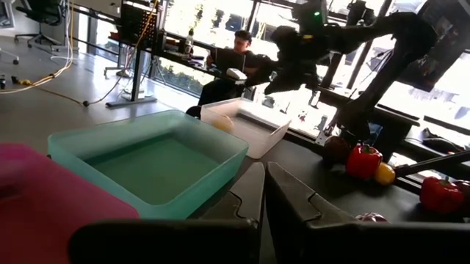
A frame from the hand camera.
How big is the gap between the gripper tips and the teal basket at pixel x=162, y=160? Spell it out.
Answer: thirty-five centimetres
